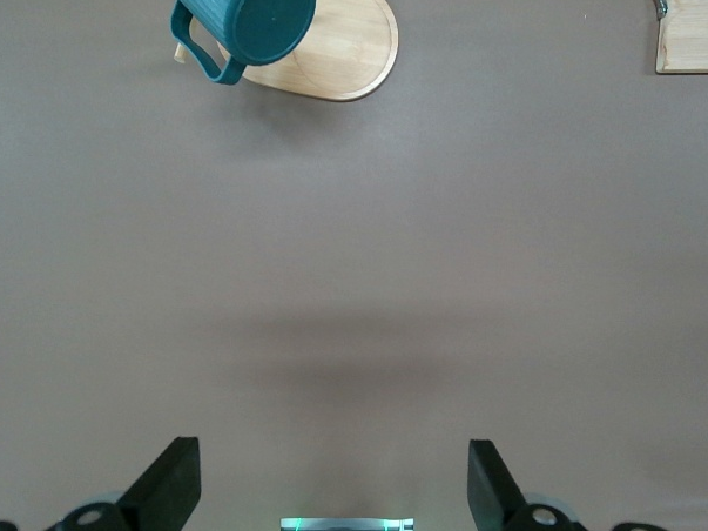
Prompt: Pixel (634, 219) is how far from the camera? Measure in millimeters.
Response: 575 millimeters

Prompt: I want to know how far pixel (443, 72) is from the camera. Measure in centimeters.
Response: 55 centimeters

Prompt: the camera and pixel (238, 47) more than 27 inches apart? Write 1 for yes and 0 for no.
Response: 0

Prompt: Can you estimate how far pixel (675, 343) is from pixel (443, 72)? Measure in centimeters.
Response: 48 centimeters

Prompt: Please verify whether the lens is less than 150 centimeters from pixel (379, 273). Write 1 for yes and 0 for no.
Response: 1

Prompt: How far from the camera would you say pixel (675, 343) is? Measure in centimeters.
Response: 60 centimeters

